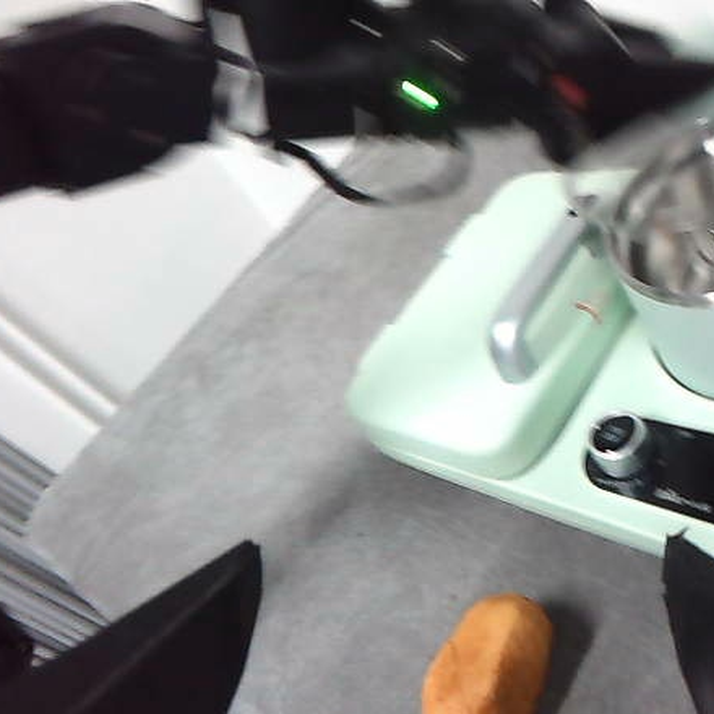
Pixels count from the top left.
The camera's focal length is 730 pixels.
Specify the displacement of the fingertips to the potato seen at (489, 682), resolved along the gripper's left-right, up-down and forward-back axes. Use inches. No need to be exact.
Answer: right: 1; down: 8; forward: 7
